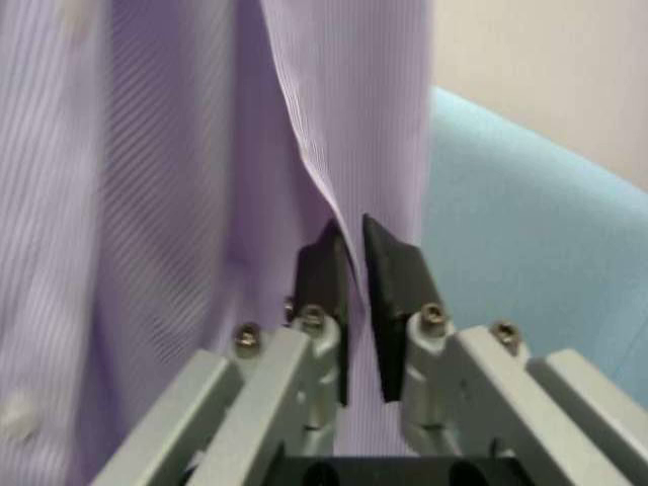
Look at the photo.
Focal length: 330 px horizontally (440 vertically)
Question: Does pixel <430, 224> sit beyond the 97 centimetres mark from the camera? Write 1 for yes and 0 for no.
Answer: 0

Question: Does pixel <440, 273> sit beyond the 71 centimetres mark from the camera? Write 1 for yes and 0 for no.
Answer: 0

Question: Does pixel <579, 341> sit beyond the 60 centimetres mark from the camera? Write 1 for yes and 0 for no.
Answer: 0

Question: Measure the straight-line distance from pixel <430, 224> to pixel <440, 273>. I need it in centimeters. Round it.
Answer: 6 centimetres

